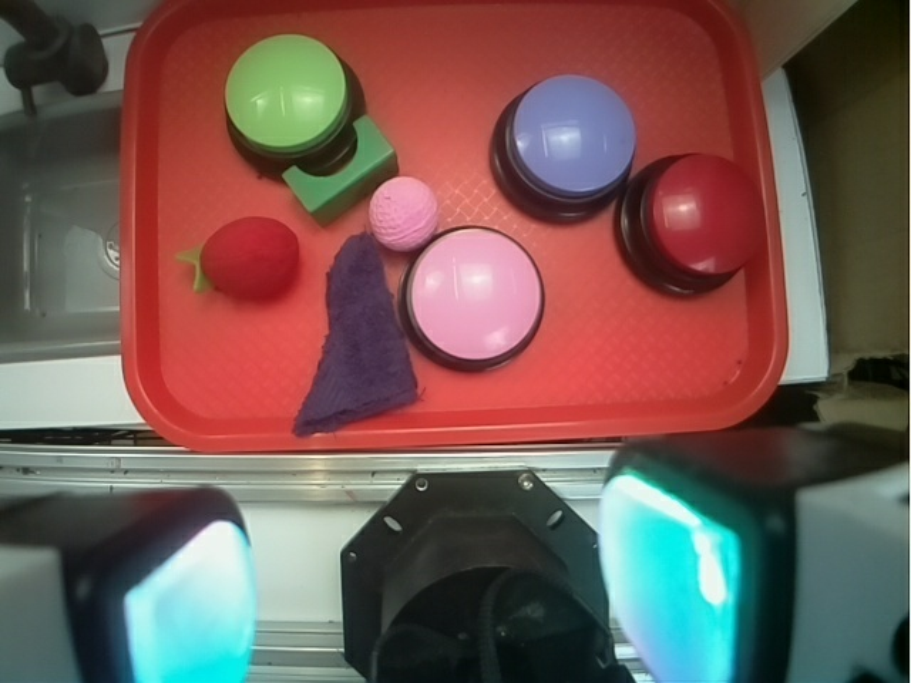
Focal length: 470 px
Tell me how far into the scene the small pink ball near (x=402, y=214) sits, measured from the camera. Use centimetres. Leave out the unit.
25.6

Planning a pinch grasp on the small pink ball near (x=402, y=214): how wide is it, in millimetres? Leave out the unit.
38

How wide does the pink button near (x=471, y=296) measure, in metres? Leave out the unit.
0.080

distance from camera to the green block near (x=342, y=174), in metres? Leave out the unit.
0.259

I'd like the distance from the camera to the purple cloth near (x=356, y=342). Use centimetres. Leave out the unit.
27.6

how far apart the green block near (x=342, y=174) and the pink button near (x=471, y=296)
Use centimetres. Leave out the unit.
9.9

